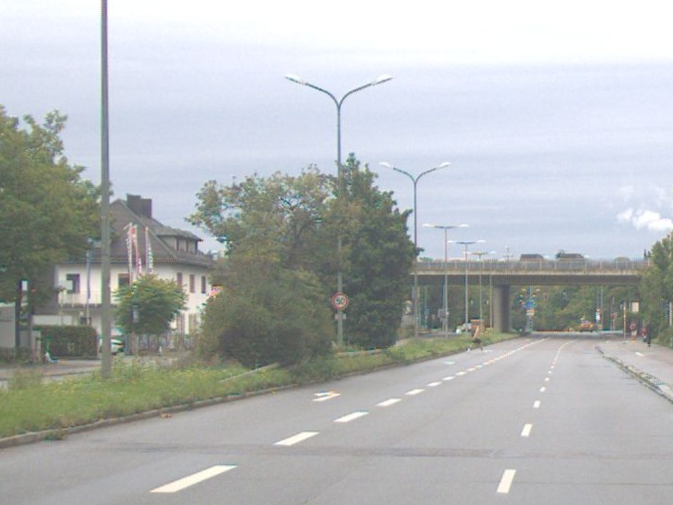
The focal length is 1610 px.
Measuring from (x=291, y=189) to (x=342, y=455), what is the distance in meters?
30.0

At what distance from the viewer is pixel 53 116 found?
8187 cm

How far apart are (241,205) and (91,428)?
83.6 ft

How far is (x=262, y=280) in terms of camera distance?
4360 cm

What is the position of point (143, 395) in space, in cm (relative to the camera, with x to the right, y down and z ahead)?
(-326, 235, 2838)

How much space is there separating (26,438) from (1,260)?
54363 millimetres

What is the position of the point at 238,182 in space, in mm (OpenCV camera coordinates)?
(-2927, -2000, 49996)

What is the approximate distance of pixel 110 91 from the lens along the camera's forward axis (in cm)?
3086

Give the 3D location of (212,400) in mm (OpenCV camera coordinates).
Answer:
(-2412, 2775, 32297)

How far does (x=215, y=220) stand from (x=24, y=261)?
27647 mm

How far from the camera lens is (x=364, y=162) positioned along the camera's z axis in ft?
225

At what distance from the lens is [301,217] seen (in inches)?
1902

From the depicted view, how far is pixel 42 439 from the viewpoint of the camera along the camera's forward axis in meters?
22.1

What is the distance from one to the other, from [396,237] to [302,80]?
27.0ft

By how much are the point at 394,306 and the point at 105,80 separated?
121 ft

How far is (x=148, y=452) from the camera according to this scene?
20.1 metres

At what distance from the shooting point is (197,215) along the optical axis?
4889 centimetres

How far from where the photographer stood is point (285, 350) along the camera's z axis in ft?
140
